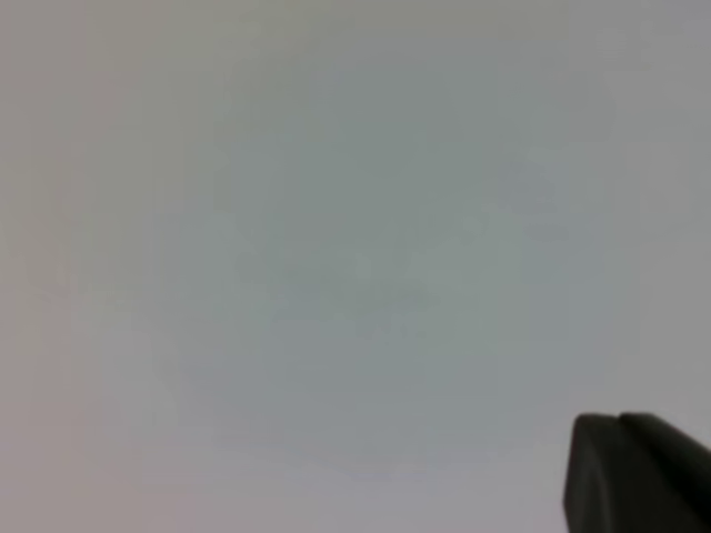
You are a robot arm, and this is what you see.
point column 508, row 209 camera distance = 16.4 inches
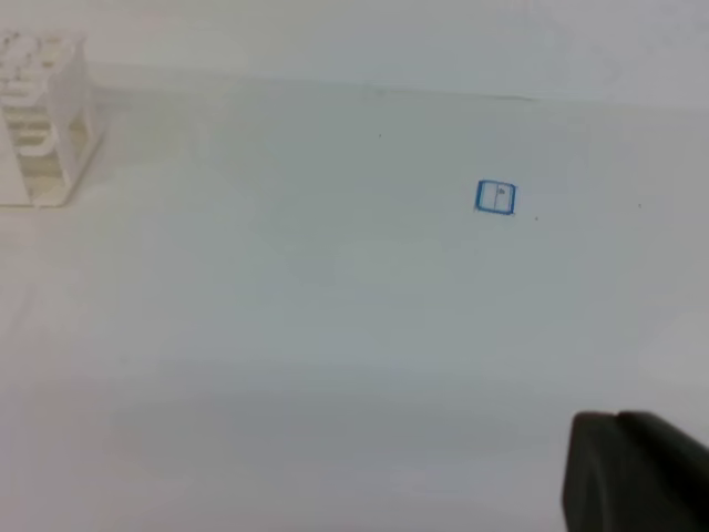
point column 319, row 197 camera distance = 16.5 inches
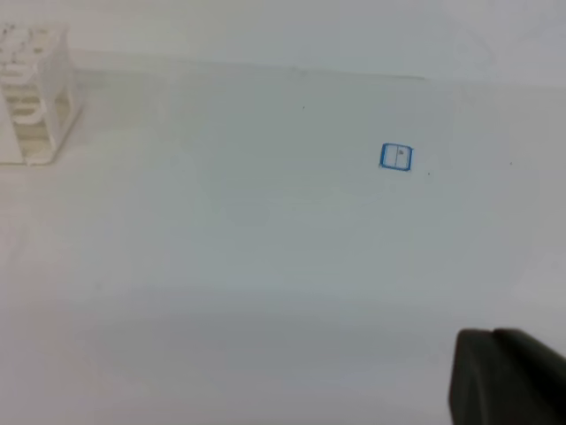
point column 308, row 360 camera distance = 11.3 inches
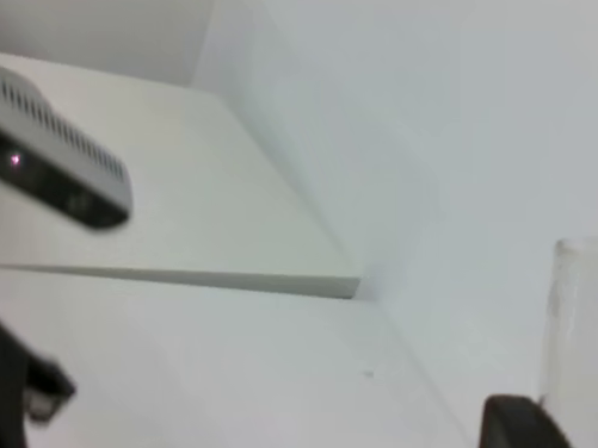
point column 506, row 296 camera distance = 29.2 inches
